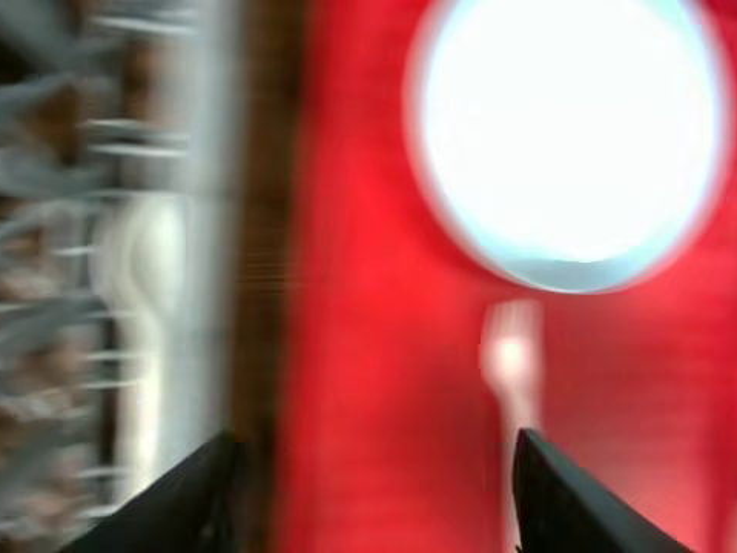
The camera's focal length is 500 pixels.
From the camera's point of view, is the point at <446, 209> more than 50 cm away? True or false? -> False.
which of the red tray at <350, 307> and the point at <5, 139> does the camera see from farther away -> The red tray at <350, 307> is farther.
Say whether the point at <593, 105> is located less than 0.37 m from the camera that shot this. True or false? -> True.
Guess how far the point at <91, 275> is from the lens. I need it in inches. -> It's about 8.5 in away.
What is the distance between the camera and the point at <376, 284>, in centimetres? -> 25.9 cm from the camera.
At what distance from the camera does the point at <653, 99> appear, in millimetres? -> I'd say 287 mm.
